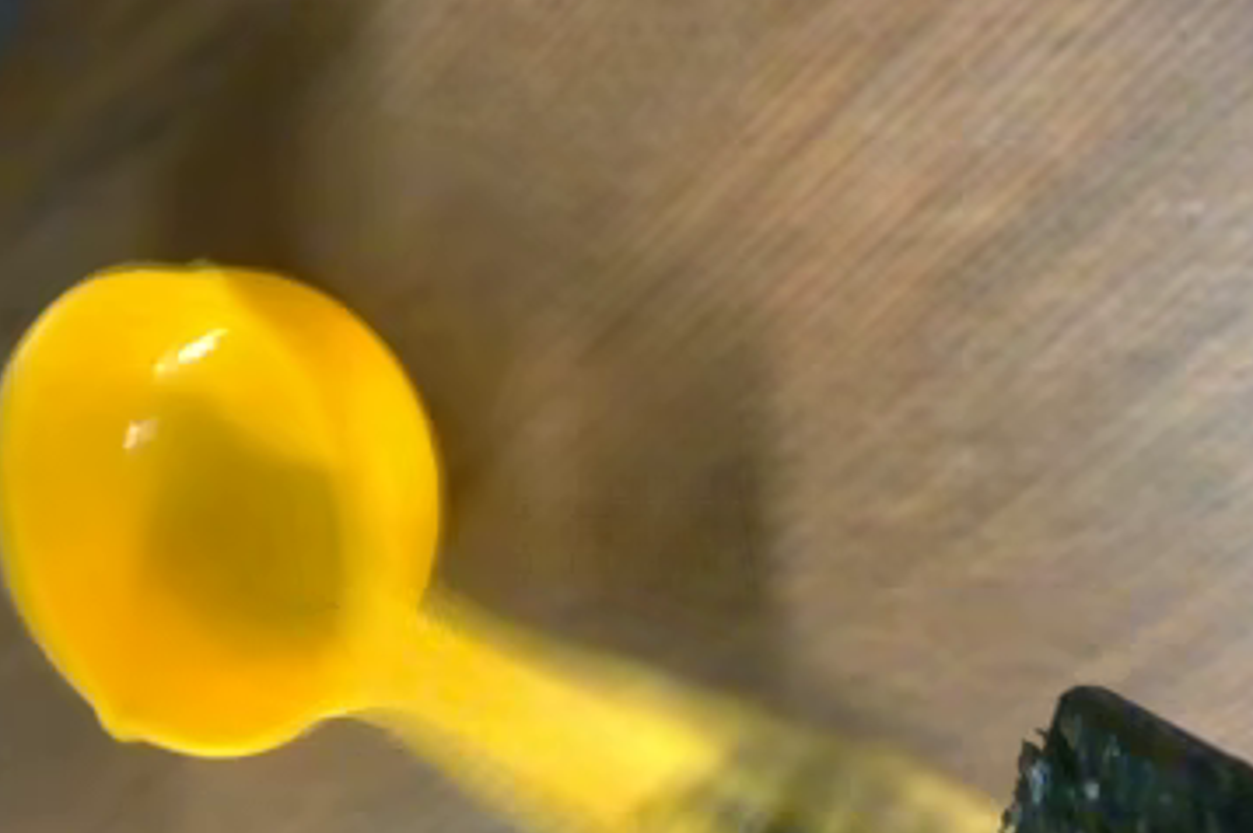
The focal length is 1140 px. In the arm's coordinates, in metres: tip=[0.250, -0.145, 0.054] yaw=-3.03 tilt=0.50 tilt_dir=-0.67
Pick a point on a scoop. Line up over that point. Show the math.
Scoop: pixel (215, 512)
Spot straight below the gripper: (680, 538)
Offset right in the picture ≈ -0.064 m
Offset up in the picture ≈ 0.001 m
Picture right, in the arm's axes = (cos(yaw), sin(yaw)) = (cos(-3.03), sin(-3.03)) = (-0.994, -0.111)
Picture up, in the arm's axes = (-sin(yaw), cos(yaw)) = (0.111, -0.994)
Move = offset right * picture right + offset up * picture up = -0.064 * (-0.994, -0.111) + 0.001 * (0.111, -0.994) = (0.064, 0.006) m
New position = tip + move = (0.250, -0.145) + (0.064, 0.006) = (0.314, -0.139) m
Distance to move = sqrt(0.064^2 + 0.006^2) = 0.064 m
Lined up before moving (within 0.02 m)? 0.064 >= 0.02, so no
